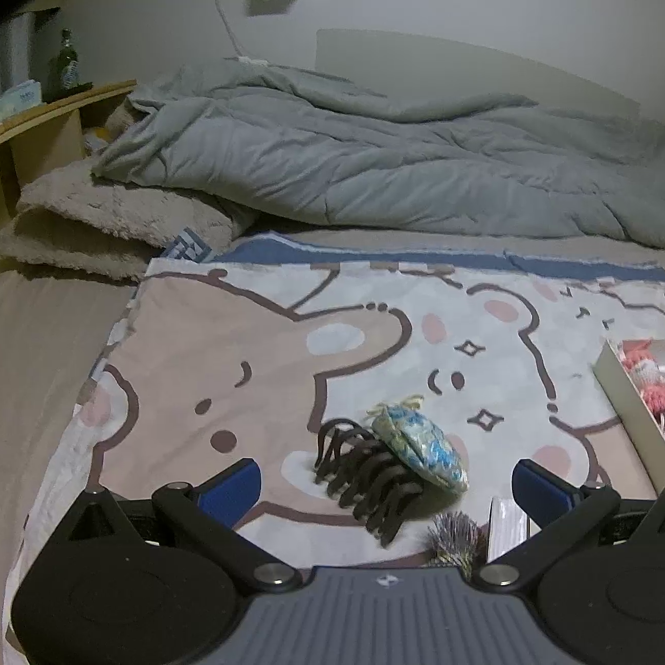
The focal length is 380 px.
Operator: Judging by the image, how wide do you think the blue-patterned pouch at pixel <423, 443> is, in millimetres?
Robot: ~35 mm
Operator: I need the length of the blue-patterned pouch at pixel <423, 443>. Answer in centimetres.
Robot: ~8.1 cm
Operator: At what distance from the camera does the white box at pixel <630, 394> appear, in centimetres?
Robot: ~35.3 cm
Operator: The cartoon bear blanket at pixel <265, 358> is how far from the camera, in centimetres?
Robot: ~39.6 cm
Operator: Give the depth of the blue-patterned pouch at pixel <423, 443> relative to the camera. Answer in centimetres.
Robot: ~25.2 cm
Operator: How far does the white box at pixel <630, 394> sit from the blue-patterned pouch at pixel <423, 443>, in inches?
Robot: ~10.3 in
